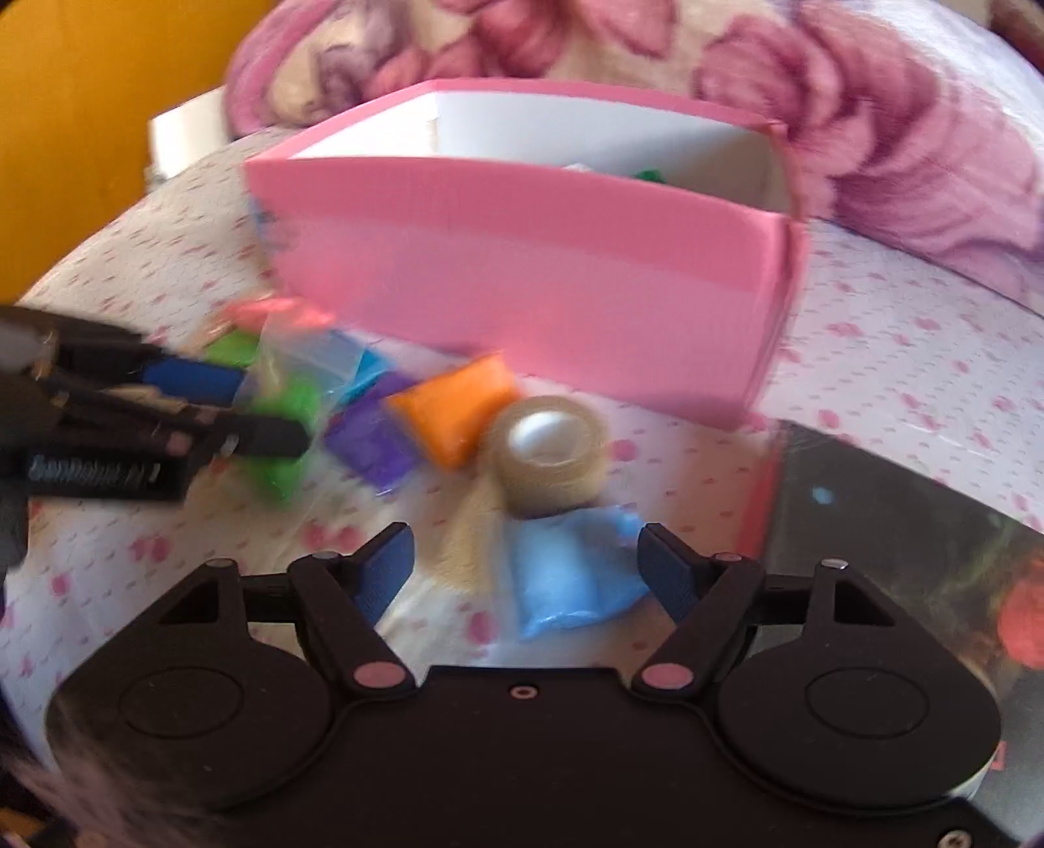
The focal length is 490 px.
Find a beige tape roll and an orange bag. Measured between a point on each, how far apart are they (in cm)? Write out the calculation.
Beige tape roll: pixel (547, 458), depth ~ 17.9 cm
Orange bag: pixel (457, 404), depth ~ 20.4 cm
Offset across the image ~ 4.2 cm
Depth offset = 20.4 - 17.9 = 2.5 cm
Straight-line distance = sqrt(offset across the image**2 + depth offset**2) = sqrt(4.2**2 + 2.5**2) = 4.9 cm
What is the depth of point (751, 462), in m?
0.202
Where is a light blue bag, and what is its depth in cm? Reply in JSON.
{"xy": [567, 574], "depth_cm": 15.2}
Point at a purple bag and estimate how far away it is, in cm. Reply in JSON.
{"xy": [371, 443], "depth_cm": 20.4}
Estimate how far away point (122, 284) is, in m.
0.348
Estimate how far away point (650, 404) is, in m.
0.223
